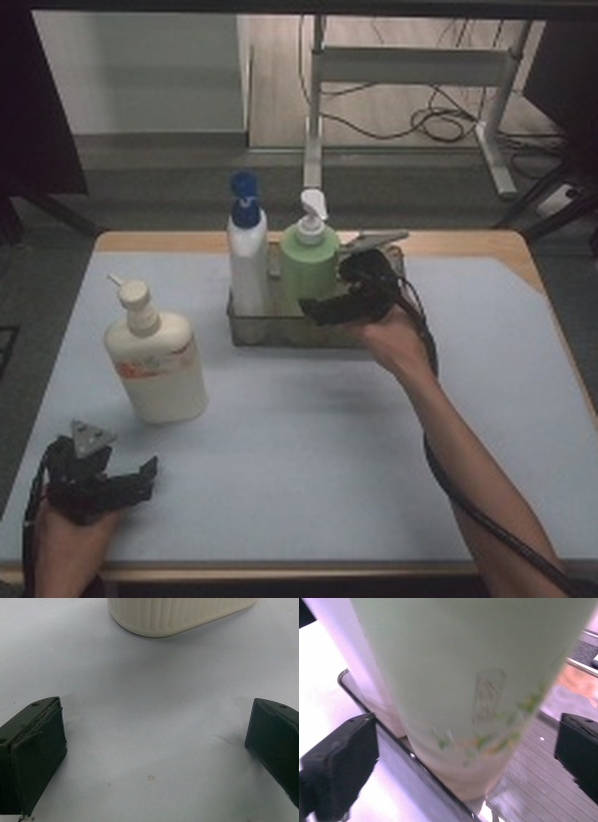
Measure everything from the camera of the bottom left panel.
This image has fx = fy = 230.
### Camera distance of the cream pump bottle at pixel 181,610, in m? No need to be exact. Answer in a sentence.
The range from the camera to the cream pump bottle at pixel 181,610 is 0.12 m.

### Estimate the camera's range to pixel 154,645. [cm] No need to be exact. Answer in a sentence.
Seen from the camera, pixel 154,645 lies at a depth of 13 cm.

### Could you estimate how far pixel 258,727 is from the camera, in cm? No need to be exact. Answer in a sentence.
In this image, the depth of pixel 258,727 is roughly 9 cm.

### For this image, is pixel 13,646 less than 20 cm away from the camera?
yes

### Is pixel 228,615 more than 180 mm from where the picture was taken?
no

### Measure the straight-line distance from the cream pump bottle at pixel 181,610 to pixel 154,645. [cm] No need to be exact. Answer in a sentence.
The straight-line distance between the cream pump bottle at pixel 181,610 and pixel 154,645 is 2 cm.

